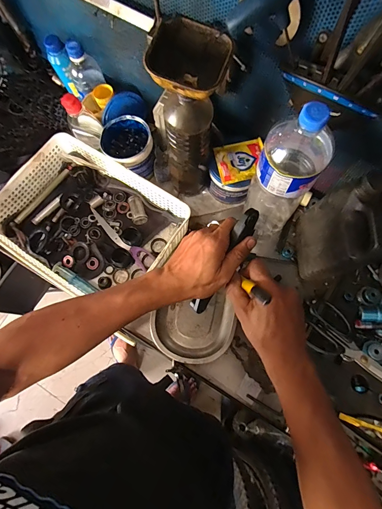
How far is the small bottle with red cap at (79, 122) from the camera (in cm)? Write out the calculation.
Edge pixels: (60, 101), (99, 142)
Physical size ≈ 11.3 cm
Size in the image = √((99 - 60)² + (142 - 101)²) = 57 px
Focal length ≈ 300 px
Distance = focal length × physical size / size in the image = 300 × 11.3 / 57 = 59.5 cm
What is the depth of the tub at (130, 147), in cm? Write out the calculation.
Edge pixels: (135, 116), (135, 173)
Physical size ≈ 12.0 cm
Size in the image = 173 - 116 = 57 px
Distance = focal length × physical size / size in the image = 300 × 12.0 / 57 = 63.2 cm
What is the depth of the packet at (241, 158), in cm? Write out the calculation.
Edge pixels: (214, 157), (263, 145)
Physical size ≈ 9.4 cm
Size in the image = √((263 - 214)² + (157 - 145)²) = 50 px
Distance = focal length × physical size / size in the image = 300 × 9.4 / 50 = 56.4 cm
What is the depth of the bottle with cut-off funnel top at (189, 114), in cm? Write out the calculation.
Edge pixels: (212, 27), (177, 192)
Physical size ≈ 27.9 cm
Size in the image = √((212 - 177)² + (192 - 27)²) = 169 px
Distance = focal length × physical size / size in the image = 300 × 27.9 / 169 = 49.5 cm
